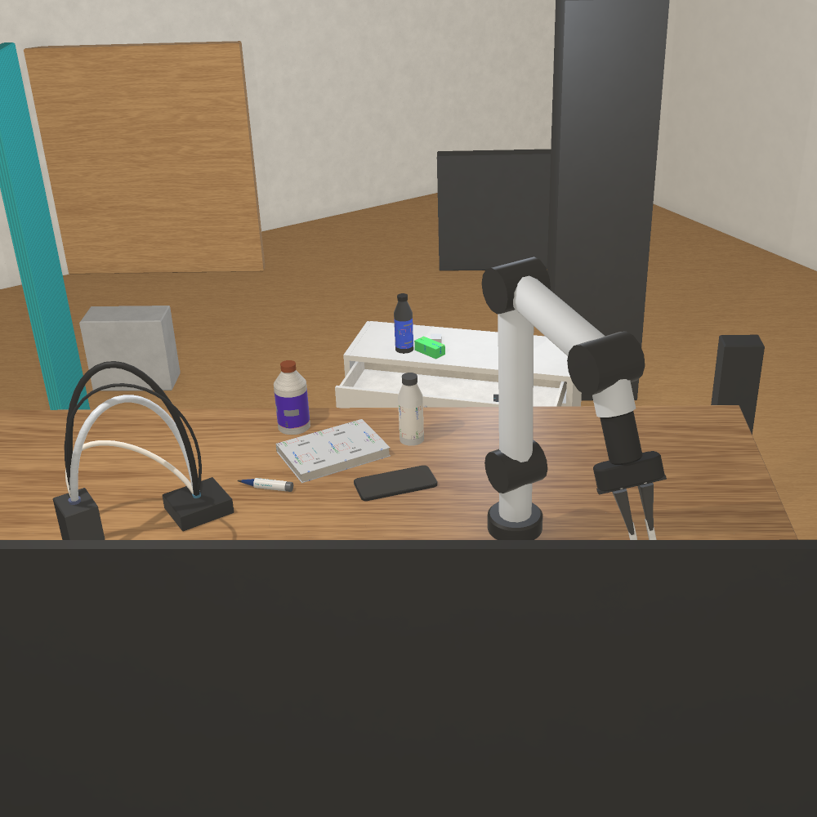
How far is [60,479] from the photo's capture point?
2.075m

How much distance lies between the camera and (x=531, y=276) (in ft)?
5.392

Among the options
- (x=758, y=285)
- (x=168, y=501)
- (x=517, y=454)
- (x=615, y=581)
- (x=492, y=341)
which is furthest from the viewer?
(x=758, y=285)

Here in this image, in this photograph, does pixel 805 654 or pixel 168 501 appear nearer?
pixel 805 654

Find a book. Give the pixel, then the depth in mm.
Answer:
[332, 450], 2097 mm

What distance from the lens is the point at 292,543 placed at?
145.5cm

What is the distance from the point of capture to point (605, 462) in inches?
60.86

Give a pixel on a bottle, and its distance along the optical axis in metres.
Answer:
(410,411), 2.101 metres

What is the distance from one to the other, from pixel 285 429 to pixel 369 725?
748 millimetres

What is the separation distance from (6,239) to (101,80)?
820 millimetres

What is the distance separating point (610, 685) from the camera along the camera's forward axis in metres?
1.539

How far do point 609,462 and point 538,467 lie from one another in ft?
0.890

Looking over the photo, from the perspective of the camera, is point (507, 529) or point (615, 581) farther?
point (507, 529)

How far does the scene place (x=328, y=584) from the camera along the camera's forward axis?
4.830ft

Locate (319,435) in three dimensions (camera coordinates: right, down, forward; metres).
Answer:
(-0.174, 0.052, 2.148)

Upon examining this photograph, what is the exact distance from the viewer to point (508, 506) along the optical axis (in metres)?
1.837

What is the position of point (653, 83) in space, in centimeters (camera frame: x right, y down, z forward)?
(72.5, -96.3, 324.1)

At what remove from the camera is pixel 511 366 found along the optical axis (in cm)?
170.8

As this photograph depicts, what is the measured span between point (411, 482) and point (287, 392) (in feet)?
1.058
